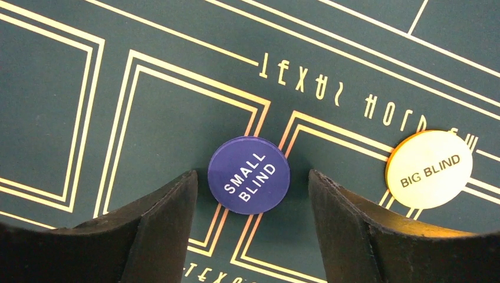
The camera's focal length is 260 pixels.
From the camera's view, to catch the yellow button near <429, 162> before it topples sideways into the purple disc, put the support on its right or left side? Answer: left
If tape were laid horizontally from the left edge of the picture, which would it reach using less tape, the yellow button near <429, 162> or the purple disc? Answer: the purple disc
